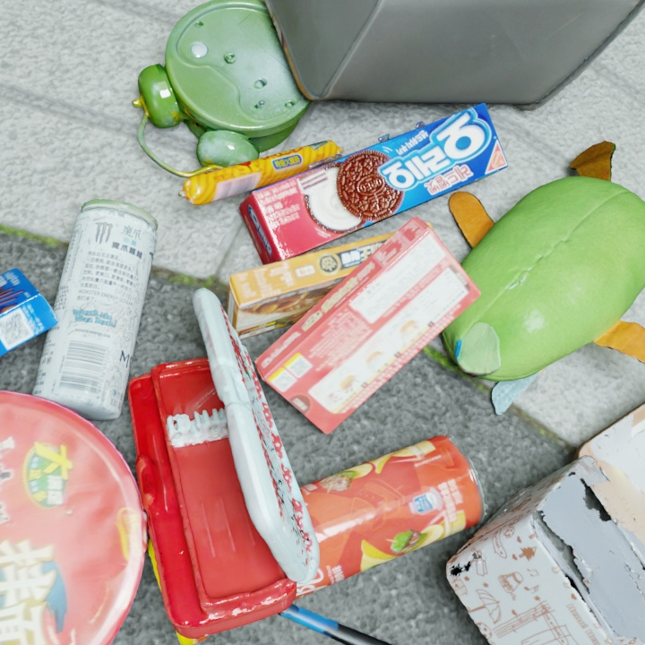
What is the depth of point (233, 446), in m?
0.450
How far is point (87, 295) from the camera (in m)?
0.539
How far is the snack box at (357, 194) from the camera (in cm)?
63.8
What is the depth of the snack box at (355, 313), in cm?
57.5
